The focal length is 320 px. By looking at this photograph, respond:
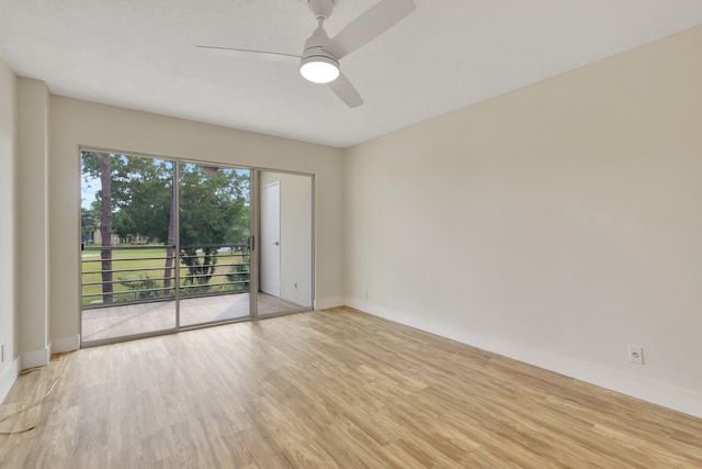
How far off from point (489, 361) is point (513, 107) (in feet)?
7.97

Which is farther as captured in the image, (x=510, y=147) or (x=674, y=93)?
(x=510, y=147)

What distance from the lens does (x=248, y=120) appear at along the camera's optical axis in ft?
12.6

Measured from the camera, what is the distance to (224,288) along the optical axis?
14.4ft

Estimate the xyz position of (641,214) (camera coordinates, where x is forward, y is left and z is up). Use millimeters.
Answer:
(2338, -2123, 144)

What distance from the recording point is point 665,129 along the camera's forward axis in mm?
2230

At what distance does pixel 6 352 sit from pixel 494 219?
4320mm

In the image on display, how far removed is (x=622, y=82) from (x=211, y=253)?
4.47 metres

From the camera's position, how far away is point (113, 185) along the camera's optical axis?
3.52 meters

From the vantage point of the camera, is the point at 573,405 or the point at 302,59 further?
the point at 573,405

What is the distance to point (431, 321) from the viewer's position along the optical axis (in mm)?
3857

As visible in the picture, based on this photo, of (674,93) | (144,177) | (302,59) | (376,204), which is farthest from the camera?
(376,204)

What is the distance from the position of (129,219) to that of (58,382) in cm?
172

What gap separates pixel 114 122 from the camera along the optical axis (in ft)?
11.2

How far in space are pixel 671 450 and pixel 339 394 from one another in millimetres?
1975

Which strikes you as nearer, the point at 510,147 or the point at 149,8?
the point at 149,8

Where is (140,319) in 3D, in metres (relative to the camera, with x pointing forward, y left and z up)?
(3.91, 2.57, -1.03)

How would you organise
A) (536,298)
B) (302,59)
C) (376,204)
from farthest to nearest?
(376,204) > (536,298) > (302,59)

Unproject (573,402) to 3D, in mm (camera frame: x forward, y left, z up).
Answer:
(2279, -1584, -1197)

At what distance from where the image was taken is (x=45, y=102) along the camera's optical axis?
2.91 metres

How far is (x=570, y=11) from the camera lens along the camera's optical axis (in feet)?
6.38

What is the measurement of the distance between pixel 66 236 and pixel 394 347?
352cm

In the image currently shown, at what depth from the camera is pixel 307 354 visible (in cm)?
317
